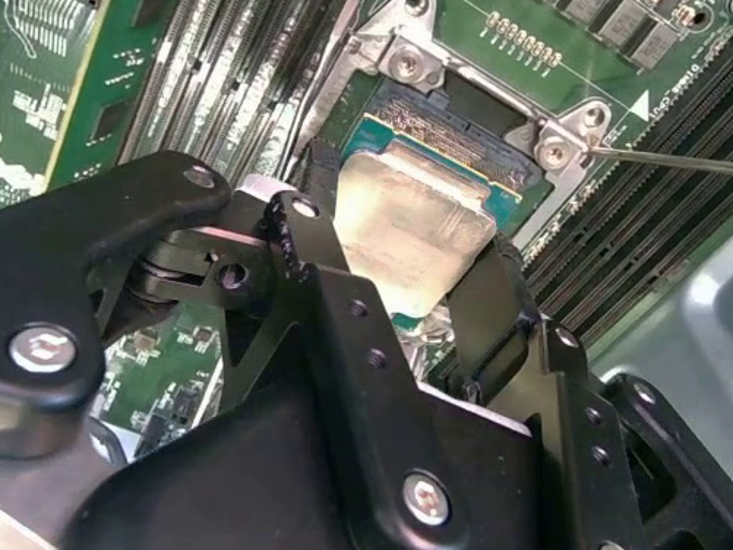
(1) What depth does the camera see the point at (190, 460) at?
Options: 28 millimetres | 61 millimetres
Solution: 61 millimetres
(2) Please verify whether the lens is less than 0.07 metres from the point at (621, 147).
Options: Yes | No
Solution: No
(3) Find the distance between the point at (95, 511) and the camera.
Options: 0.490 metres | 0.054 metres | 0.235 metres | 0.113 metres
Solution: 0.054 metres
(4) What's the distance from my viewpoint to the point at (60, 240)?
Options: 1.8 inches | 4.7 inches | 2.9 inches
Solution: 2.9 inches
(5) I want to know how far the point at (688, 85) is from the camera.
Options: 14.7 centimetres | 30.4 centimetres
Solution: 14.7 centimetres
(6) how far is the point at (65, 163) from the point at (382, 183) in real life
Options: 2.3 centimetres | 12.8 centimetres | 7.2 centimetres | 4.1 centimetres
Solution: 7.2 centimetres
